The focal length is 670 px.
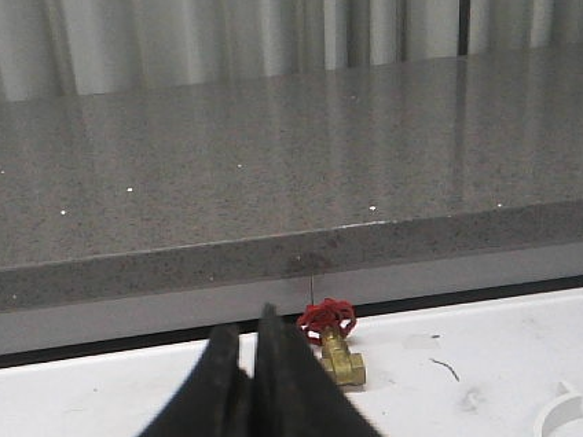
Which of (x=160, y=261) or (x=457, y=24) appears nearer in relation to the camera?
(x=160, y=261)

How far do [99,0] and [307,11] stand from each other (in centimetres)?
34.3

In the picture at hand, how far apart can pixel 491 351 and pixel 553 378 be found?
0.054 m

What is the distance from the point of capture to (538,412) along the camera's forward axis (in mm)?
504

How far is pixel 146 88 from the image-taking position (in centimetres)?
114.7

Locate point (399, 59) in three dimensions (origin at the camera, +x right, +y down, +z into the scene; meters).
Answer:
(0.192, -0.283, 1.215)

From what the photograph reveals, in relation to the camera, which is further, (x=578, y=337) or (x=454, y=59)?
(x=454, y=59)

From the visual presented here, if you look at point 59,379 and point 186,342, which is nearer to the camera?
point 59,379

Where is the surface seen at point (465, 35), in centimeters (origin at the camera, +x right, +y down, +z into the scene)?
(31.1, -32.9, 123.3)

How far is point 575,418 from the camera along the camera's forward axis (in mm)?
496

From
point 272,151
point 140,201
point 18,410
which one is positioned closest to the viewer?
point 18,410

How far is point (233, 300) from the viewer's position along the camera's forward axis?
1.994 feet

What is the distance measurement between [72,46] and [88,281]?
2.092ft

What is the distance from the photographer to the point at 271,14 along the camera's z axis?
110.7 cm

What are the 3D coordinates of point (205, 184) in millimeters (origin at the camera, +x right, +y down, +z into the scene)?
(-91, -36, 707)

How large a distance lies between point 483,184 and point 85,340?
40.0cm

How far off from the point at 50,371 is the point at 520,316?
1.380 ft

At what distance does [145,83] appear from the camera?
3.780 ft

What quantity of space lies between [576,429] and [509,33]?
91.7 cm

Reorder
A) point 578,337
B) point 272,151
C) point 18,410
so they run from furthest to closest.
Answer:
point 272,151 → point 578,337 → point 18,410

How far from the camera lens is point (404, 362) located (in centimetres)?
56.8

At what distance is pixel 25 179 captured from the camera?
0.754m

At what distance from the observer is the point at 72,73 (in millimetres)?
1120
